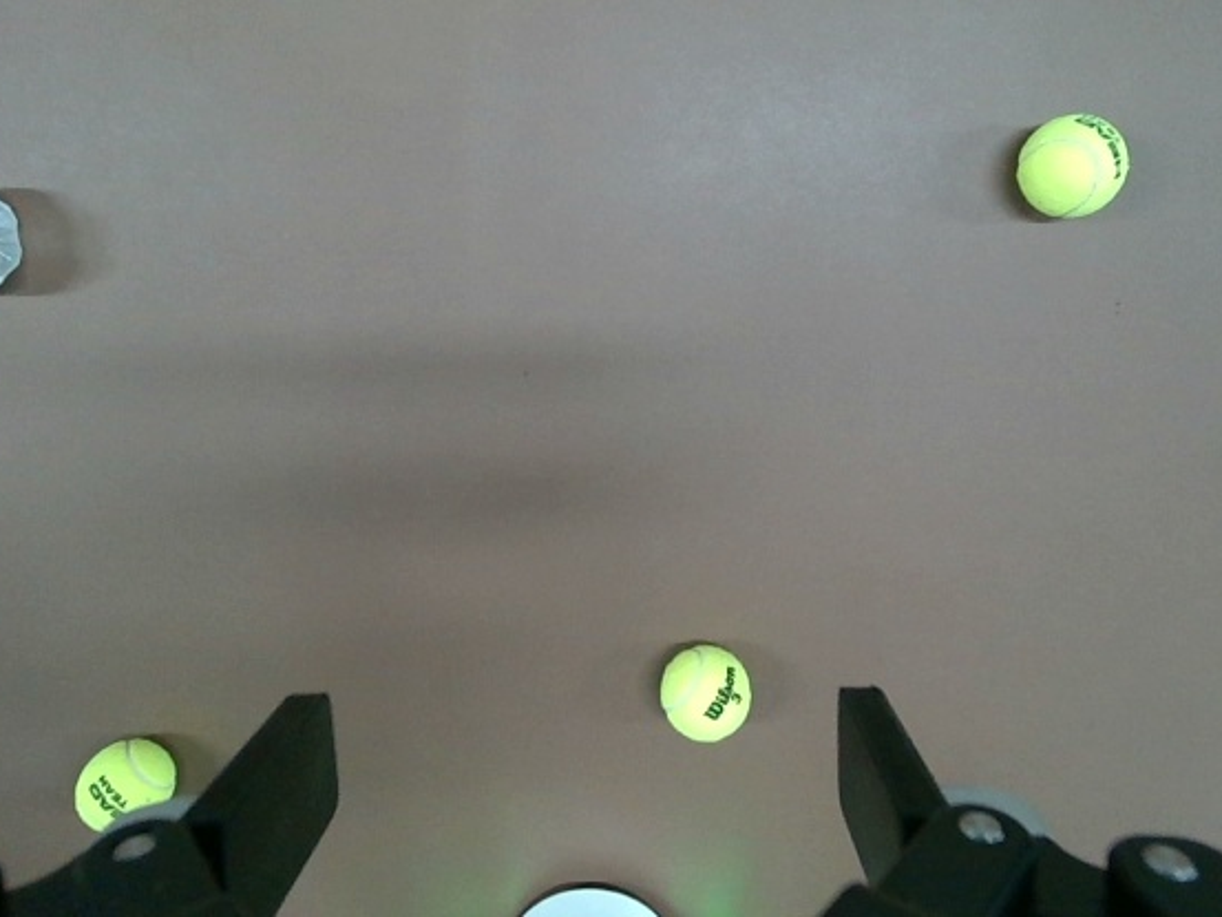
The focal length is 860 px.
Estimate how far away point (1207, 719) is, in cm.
68.2
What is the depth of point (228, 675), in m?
0.692
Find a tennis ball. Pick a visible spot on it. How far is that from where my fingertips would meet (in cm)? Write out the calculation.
Where the fingertips would meet: pixel (587, 701), depth ~ 16.4 cm
Tennis ball: pixel (1072, 164), depth ~ 54.8 cm
Forward = object depth - fingertip depth = 54.8 - 16.4 = 38.4 cm
Right of the fingertips ~ 28.7 cm
Down from the fingertips ~ -20.5 cm
Straight-line distance = sqrt(forward**2 + right**2 + down**2) = sqrt(38.4**2 + 28.7**2 + (-20.5)**2) = 52.1 cm
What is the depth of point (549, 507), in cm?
65.7
